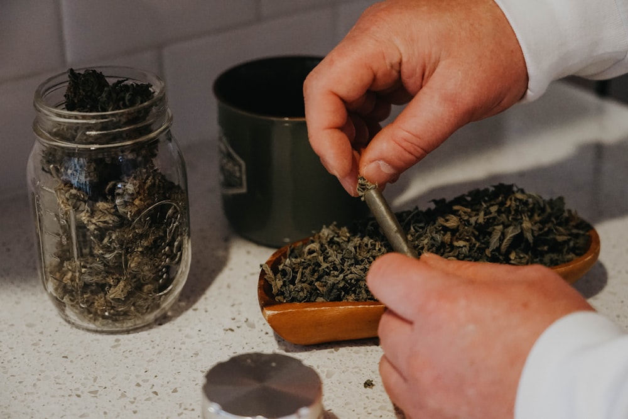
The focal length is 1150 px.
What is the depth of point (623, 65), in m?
0.64
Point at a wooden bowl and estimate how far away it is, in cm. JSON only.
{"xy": [358, 311], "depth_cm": 55.2}
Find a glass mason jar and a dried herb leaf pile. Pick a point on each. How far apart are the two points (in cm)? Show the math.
Glass mason jar: pixel (110, 206), depth ~ 55.0 cm
Dried herb leaf pile: pixel (436, 233), depth ~ 59.3 cm
Offset in the image plane ~ 16.1 cm
Depth offset = 59.3 - 55.0 = 4.3 cm
Total distance = sqrt(offset in the image plane**2 + depth offset**2) = sqrt(16.1**2 + 4.3**2) = 16.7 cm
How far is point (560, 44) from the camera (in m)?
0.61
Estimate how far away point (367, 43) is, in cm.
57.9
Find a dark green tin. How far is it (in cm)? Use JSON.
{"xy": [274, 156], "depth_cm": 62.6}
